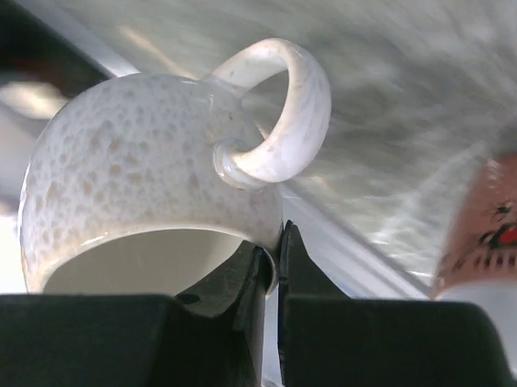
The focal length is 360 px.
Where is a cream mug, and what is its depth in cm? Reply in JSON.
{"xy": [151, 175], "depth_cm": 9.9}
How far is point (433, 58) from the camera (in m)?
0.16
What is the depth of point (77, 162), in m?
0.10
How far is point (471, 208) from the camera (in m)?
0.16
